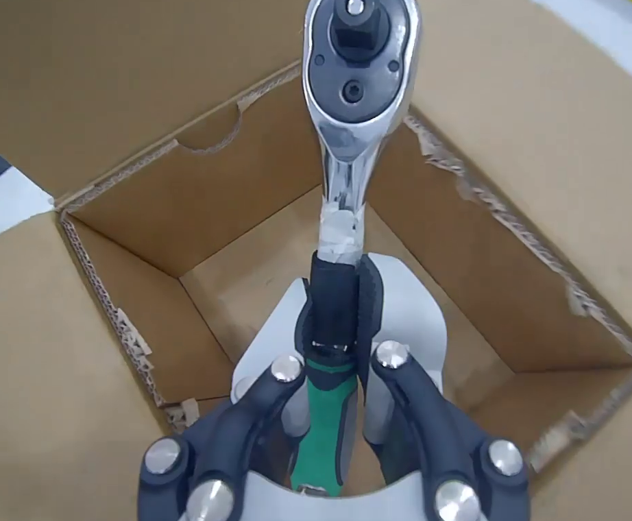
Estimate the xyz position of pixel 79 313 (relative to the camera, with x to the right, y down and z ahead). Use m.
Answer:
(-0.129, 0.030, 0.191)

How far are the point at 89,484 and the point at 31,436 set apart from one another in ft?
0.124

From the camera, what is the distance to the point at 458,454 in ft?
0.206

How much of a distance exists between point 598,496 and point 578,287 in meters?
0.106

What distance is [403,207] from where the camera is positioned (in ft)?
0.954

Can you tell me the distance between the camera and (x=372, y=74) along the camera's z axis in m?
0.090

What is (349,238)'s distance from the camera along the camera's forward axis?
0.112 meters

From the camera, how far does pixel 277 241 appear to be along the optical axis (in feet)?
1.198

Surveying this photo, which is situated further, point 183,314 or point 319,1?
point 183,314

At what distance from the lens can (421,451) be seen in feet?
0.217

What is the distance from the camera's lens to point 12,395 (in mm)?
173

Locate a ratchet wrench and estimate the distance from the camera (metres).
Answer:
(359, 54), 0.089 metres

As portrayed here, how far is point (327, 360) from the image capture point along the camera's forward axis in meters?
0.116

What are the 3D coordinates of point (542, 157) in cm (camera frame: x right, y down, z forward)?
(13.9, -6.3, 18.9)

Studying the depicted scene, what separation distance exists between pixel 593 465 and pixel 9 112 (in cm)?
35.0

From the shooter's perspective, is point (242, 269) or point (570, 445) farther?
point (242, 269)

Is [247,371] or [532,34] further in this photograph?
[532,34]

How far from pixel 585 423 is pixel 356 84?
201 millimetres
